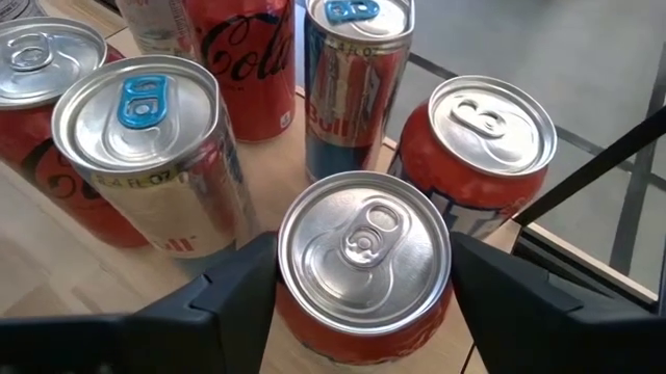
Compare the depth of the spot at pixel [580, 171] and the orange can near [363, 259]; which is closer to the camera? Reply in plain English. -> Of the orange can near [363, 259] and the spot at pixel [580, 171], the one nearer the lens is the orange can near [363, 259].
Does the spot at pixel [604, 134] appear closer to the camera than the spot at pixel [66, 261] in this picture? -> No.
Work out how far the spot at pixel [518, 181] is from the camera's viewpoint. Reply in plain English. -> The range from the camera to the spot at pixel [518, 181] is 12.8 cm.
Distance of the spot at pixel [580, 171] relative to the spot at pixel [66, 261]? Reply in plain English. -> The straight-line distance between the spot at pixel [66, 261] and the spot at pixel [580, 171] is 36.0 cm.
Hey, which is nearer the camera, the spot at pixel [561, 23] or the spot at pixel [141, 30]? Reply in plain English. -> The nearer to the camera, of the spot at pixel [561, 23] and the spot at pixel [141, 30], is the spot at pixel [141, 30].
Is the spot at pixel [187, 257] more than 35 cm from where the picture was taken? -> No.
Say how far the orange can near [363, 259] is from the spot at pixel [561, 23]. Reply in plain English. -> The spot at pixel [561, 23] lies at a distance from the orange can near [363, 259] of about 265.8 cm.
